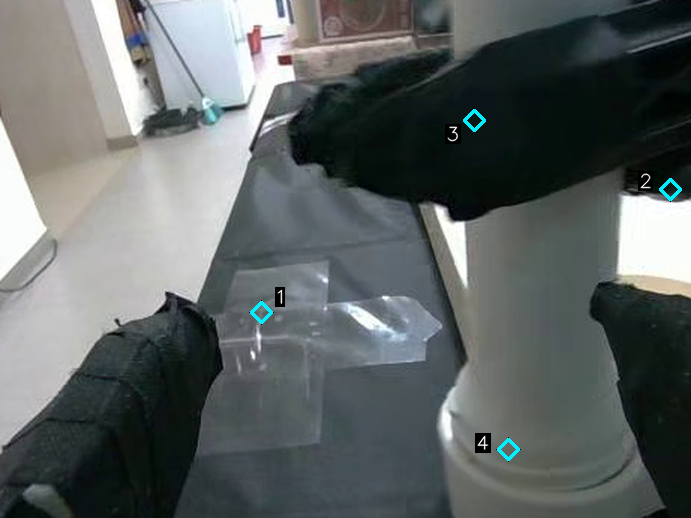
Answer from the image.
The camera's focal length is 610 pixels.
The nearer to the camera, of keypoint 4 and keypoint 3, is keypoint 3.
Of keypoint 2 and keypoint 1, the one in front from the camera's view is keypoint 2.
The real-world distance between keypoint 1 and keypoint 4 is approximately 17 cm.
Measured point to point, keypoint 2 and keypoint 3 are 5 cm apart.
